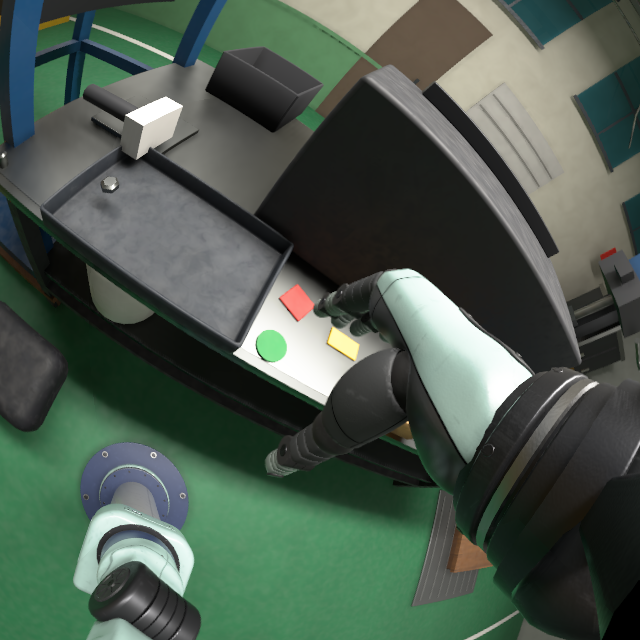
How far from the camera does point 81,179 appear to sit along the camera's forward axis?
424 mm

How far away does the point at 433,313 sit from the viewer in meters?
0.099

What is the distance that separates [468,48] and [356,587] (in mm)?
4776

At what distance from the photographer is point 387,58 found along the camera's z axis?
2296mm

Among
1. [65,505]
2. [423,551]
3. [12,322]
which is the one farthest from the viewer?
[423,551]

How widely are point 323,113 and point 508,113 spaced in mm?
2266

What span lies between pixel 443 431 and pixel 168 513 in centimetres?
134.8

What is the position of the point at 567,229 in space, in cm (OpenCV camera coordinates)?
(361.3, -132.1, 308.3)

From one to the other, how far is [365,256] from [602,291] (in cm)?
465.9

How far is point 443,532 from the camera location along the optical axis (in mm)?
1769

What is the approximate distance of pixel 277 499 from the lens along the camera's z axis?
1277mm

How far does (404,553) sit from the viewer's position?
1.537 meters

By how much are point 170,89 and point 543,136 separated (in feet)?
12.620

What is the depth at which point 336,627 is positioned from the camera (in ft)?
3.501

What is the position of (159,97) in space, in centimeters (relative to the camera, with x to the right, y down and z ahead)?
(-52.2, -72.3, 66.3)

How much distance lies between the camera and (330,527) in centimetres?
136.0

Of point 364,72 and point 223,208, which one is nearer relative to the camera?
point 223,208

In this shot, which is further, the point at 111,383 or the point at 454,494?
the point at 111,383

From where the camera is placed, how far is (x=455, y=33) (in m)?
1.803

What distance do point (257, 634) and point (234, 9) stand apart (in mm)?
5551

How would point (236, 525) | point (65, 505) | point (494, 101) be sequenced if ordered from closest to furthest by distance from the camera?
point (65, 505) < point (236, 525) < point (494, 101)

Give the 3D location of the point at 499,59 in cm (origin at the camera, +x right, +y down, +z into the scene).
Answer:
(194.7, -282.6, 185.8)

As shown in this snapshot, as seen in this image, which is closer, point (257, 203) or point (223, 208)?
point (223, 208)
